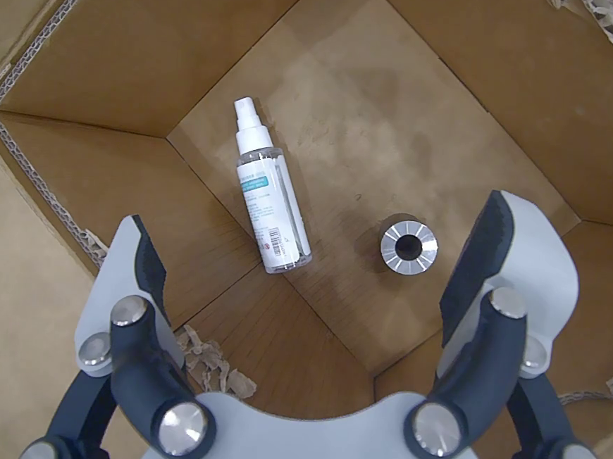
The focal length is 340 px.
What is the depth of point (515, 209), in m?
0.09
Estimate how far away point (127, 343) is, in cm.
7.2
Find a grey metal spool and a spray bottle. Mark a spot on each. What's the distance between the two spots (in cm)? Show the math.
Grey metal spool: pixel (409, 247), depth: about 24.0 cm
Spray bottle: pixel (268, 193), depth: about 25.8 cm
Gap in the image plane: about 10.8 cm
Depth gap = 25.8 - 24.0 = 1.8 cm
Total distance = sqrt(gap in the image plane^2 + depth gap^2) = sqrt(10.8^2 + 1.8^2) = 10.9 cm
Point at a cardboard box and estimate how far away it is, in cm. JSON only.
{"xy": [535, 4], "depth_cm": 14.6}
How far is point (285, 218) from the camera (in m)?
0.26
